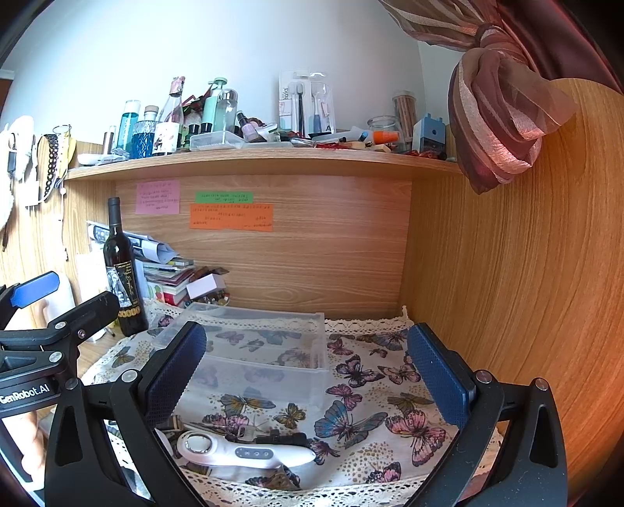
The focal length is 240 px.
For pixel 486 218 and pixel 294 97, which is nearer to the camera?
pixel 486 218

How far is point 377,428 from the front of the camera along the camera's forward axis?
8.93 inches

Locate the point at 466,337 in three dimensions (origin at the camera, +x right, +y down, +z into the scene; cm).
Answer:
(23.1, 11.3, 27.7)

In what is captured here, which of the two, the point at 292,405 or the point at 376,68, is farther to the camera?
the point at 376,68

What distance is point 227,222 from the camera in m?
0.528

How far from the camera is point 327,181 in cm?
50.4

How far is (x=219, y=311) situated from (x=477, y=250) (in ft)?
1.498

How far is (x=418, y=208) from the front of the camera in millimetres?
467

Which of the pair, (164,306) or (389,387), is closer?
(389,387)

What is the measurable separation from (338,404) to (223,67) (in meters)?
0.762

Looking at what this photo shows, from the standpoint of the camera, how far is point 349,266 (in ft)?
1.804

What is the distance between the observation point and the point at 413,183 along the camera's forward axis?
19.16 inches

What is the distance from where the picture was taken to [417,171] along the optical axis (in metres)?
0.339

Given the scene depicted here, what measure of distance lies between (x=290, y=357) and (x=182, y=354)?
13.69 inches

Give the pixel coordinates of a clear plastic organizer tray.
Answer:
(250, 351)

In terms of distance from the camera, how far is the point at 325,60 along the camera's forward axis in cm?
44.5

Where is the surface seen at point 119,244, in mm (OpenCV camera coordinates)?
(-362, -27, 362)

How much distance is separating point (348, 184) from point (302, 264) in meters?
0.207
